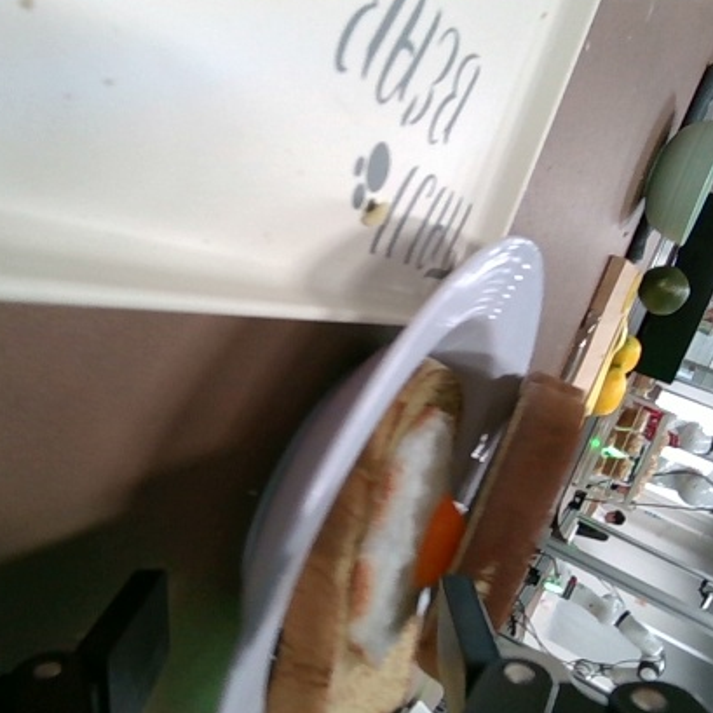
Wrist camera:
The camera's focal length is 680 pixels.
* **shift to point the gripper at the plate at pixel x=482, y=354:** right 0.064 meters, up 0.060 meters
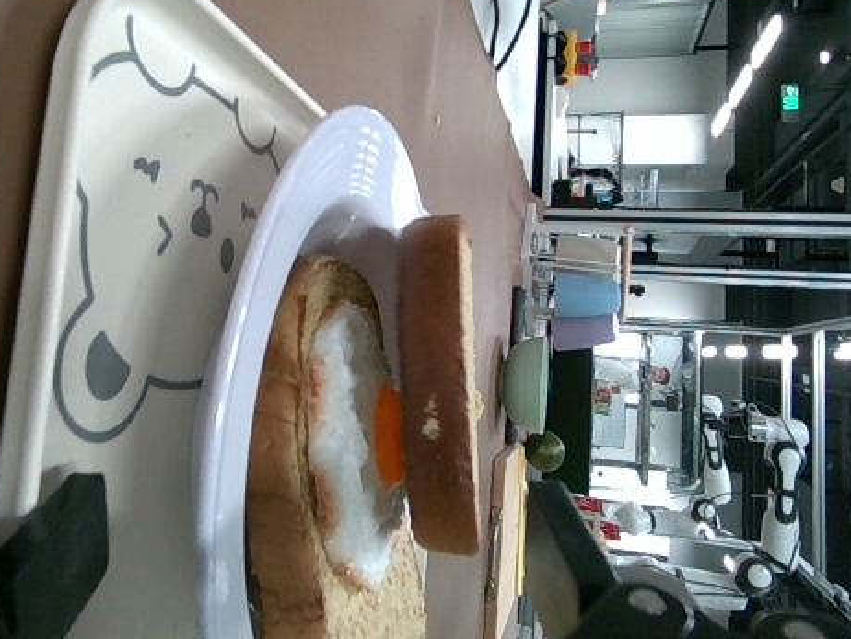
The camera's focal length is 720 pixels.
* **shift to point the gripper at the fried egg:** right 0.008 meters, up 0.003 meters
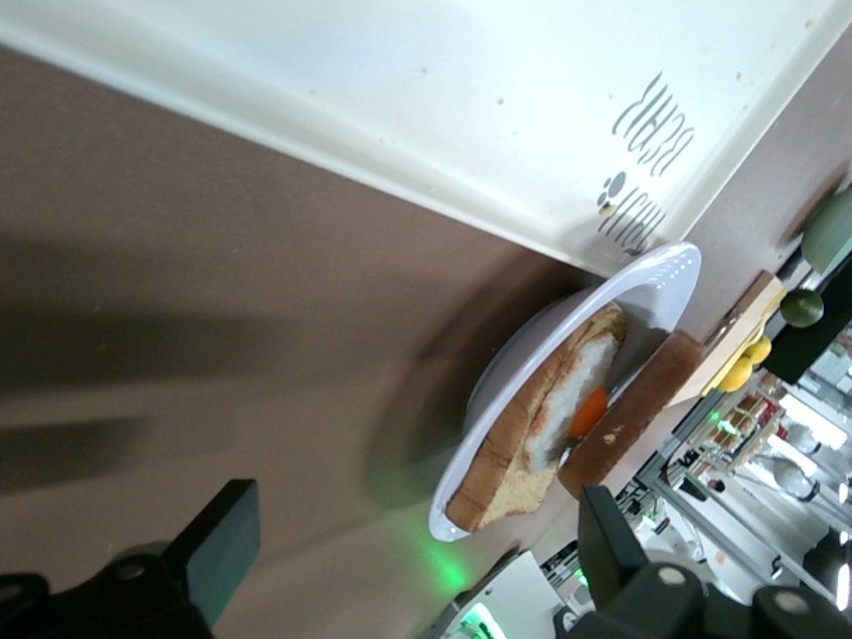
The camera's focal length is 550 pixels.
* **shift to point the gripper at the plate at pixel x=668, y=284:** right 0.134 meters, up 0.063 meters
